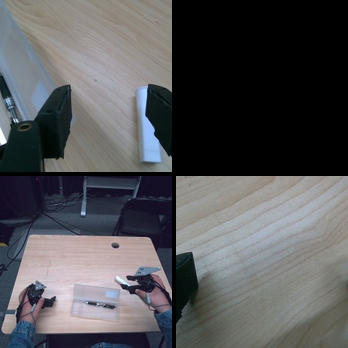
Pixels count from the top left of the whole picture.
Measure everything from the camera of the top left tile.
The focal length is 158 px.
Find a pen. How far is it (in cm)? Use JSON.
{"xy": [7, 99], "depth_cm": 20.5}
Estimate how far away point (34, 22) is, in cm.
30.1
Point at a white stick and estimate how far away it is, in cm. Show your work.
Pixel: (148, 147)
Endpoints: (144, 86), (150, 162)
Span in pixels = √((150 − 144)² + (162 − 86)²) = 76 px
Physical span ≈ 8.8 cm
Depth = focal length × physical span / span in pixels = 158 × 8.8 / 76 = 18.3 cm
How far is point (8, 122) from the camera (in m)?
0.199
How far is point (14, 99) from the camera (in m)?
0.217
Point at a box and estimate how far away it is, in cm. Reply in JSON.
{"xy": [15, 59], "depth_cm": 25.1}
